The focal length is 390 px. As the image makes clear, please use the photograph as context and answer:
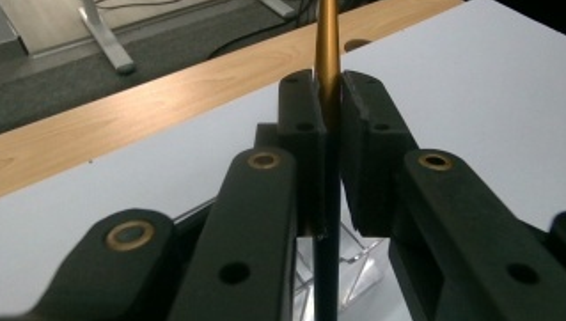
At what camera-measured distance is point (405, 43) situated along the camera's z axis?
474 mm

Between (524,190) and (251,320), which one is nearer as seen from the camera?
(251,320)

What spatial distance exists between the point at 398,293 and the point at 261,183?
228mm

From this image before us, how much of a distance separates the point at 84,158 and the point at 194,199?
0.128 meters

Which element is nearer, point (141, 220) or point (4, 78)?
point (141, 220)

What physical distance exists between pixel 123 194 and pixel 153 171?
0.030m

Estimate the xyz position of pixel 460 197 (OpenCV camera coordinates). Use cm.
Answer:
(3.2, 0.7, 6.8)

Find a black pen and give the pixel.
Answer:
[332,195]

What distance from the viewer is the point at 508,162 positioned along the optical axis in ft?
1.143

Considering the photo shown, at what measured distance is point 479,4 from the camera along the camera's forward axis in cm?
54.8

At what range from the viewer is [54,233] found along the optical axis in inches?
11.43

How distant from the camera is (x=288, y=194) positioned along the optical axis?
0.071 metres

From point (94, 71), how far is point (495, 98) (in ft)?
4.743

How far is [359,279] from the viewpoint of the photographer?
271 mm

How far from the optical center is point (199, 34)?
1652 mm

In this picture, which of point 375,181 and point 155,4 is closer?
point 375,181

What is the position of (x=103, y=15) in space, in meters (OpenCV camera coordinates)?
(-0.794, -0.648, 1.719)

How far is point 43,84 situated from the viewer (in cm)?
140.9
